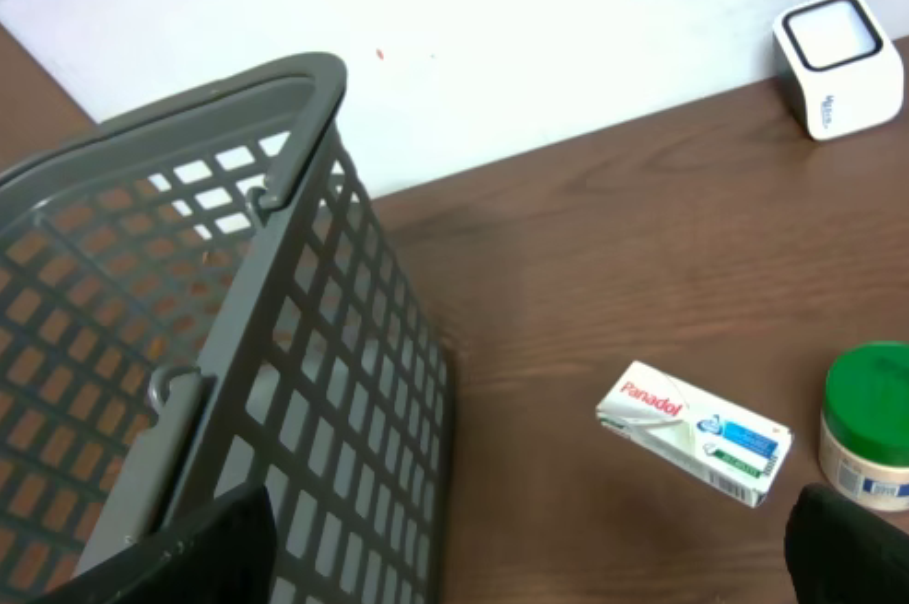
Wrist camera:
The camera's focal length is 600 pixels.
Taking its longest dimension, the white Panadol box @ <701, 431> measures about 12.1 cm.
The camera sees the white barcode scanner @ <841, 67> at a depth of 54.0 cm.
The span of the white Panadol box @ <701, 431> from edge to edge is 5.1 cm.
